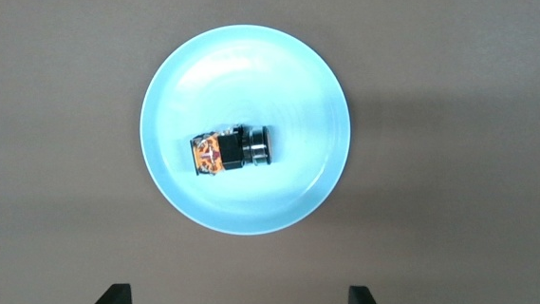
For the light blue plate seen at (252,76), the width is 184 mm.
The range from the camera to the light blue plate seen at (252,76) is 324 mm.
